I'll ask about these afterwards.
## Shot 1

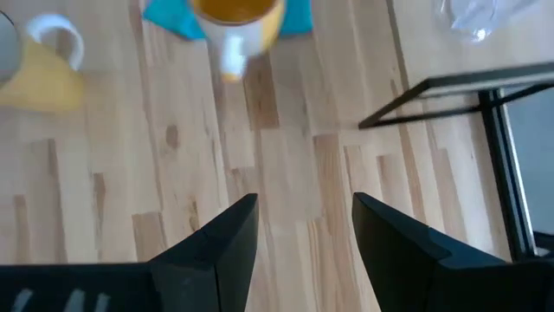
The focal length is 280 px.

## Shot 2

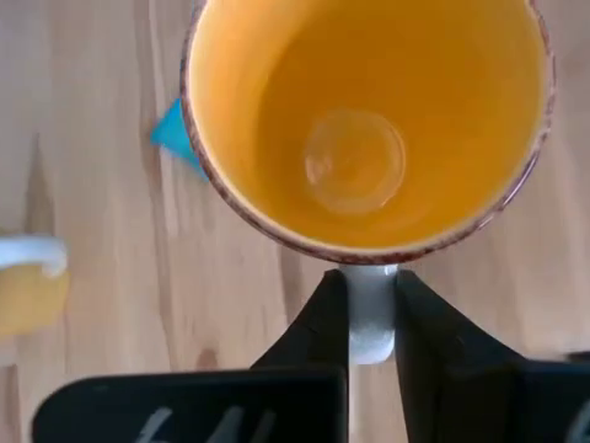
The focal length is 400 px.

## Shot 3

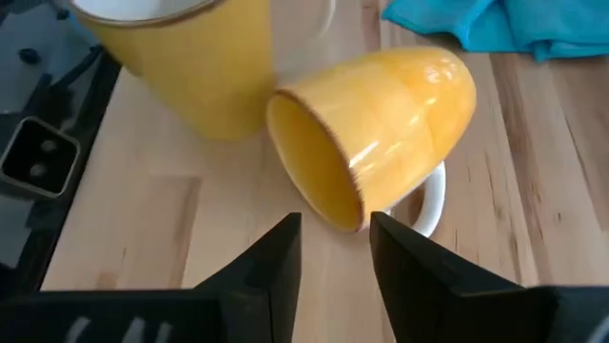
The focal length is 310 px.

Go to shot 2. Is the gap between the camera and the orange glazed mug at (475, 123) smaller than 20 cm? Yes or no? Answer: yes
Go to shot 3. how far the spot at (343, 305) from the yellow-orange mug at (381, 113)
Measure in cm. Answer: 11.8 cm
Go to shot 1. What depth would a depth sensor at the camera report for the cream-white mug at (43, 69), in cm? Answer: 30.6 cm
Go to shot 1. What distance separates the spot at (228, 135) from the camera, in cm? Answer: 40.2 cm
